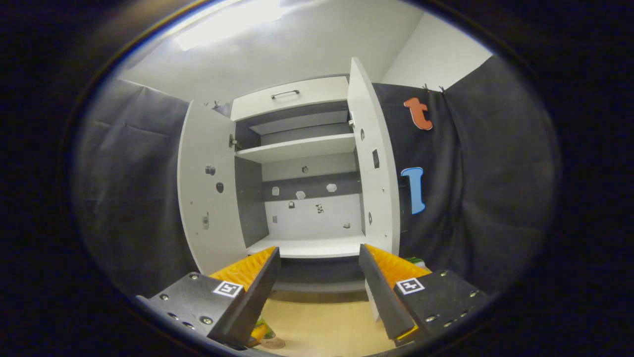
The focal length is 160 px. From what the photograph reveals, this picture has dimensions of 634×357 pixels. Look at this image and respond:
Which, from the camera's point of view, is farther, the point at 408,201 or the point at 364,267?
the point at 408,201

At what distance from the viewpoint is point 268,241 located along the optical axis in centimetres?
68.7

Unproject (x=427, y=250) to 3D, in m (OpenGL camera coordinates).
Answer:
(0.755, -0.534, -0.809)

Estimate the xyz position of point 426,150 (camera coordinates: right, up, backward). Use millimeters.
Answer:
(686, 228, -816)

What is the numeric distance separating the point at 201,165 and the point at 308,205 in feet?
1.78

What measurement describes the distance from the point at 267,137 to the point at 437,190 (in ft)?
3.65

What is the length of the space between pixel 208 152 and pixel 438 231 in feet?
4.34

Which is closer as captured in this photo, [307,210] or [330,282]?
[330,282]

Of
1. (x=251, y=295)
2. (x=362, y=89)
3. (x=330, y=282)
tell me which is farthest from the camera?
(x=330, y=282)

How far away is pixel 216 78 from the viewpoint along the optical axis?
4.404ft

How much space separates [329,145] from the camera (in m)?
0.61

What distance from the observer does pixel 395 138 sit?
834 mm

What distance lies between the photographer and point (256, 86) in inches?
70.43

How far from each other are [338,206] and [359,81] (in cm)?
62.6

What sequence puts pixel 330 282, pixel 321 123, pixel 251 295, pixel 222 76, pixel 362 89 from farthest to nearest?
pixel 222 76, pixel 321 123, pixel 330 282, pixel 362 89, pixel 251 295

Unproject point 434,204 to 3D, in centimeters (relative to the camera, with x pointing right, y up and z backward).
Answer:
(74.7, -16.1, -81.2)

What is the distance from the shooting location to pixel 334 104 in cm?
55.0

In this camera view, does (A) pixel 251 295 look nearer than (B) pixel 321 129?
Yes

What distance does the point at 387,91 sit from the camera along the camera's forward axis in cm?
84.8

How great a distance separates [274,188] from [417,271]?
78.5 centimetres

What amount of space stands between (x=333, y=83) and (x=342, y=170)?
1.513 feet

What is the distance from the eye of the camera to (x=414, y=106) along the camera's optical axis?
0.82m

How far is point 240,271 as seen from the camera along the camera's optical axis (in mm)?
92
